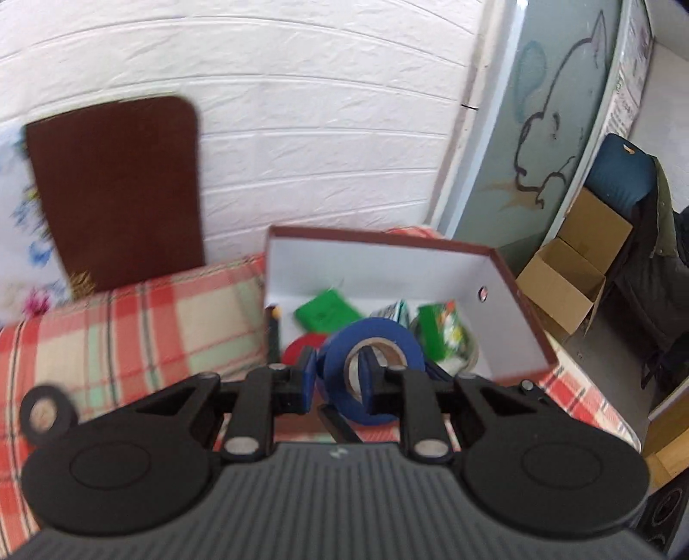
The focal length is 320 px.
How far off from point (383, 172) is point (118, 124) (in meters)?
0.429

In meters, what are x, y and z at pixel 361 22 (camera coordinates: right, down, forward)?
(0.035, -0.348, 0.334)

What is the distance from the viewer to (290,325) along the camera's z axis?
1.185 feet

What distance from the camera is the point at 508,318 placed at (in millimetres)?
340

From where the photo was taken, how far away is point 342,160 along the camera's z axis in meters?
0.481

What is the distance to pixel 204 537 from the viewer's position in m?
0.035

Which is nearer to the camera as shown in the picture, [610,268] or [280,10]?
[280,10]

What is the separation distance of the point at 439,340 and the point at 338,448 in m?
0.263

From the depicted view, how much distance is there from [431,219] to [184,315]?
0.546 metres

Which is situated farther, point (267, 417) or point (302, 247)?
point (302, 247)

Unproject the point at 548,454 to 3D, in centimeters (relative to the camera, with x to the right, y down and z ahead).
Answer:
(4.5, 3.7, 4.9)

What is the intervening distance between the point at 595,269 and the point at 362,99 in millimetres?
1338

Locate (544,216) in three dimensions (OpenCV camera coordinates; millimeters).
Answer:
(864, -254, 1111)

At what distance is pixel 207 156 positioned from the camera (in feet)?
1.181

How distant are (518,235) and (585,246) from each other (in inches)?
18.40

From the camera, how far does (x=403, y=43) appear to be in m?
0.385

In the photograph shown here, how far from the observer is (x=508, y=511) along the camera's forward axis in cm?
3.8

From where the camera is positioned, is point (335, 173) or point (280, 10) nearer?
point (280, 10)

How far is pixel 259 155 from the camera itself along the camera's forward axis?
0.400 metres

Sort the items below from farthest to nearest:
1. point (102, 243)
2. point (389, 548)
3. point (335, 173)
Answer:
point (335, 173) > point (102, 243) > point (389, 548)

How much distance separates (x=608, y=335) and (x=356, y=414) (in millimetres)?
1751

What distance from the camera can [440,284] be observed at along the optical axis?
411 mm

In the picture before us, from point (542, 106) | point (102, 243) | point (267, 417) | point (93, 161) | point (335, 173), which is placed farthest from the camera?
point (542, 106)
